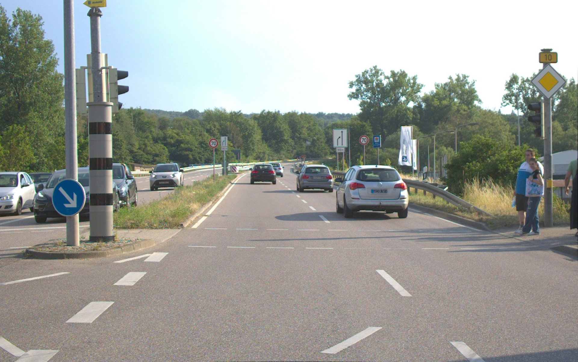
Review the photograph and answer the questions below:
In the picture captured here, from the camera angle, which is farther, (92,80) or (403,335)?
(92,80)

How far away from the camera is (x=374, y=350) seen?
8.46m

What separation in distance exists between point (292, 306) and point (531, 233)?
12.2 m

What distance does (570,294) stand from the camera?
12.0m

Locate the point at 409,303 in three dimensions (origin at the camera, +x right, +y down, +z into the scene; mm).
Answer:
(1337, 1358, 11253)

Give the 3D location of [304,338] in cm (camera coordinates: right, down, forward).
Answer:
(15, 140, 903)

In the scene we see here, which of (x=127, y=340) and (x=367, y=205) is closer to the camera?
(x=127, y=340)

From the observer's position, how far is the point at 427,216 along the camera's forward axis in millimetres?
29681

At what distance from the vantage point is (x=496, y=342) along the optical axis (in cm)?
883

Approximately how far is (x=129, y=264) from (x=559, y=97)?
12.5 metres

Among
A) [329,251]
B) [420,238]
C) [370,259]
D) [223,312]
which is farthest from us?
[420,238]

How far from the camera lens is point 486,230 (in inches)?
946

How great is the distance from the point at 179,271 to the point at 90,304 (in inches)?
136

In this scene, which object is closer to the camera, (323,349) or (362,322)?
(323,349)

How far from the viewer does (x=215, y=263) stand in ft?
51.0

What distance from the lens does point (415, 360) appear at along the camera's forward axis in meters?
7.98

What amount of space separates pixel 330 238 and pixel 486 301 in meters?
9.41

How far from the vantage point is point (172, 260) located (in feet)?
52.1

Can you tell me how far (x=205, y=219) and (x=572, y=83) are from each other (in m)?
9.62

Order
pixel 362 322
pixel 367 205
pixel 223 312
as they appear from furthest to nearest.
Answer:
pixel 367 205
pixel 223 312
pixel 362 322

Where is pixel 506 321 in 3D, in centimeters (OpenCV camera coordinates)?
(213, 139, 1003)

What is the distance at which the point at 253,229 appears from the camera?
2333 centimetres

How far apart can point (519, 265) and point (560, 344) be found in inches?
266
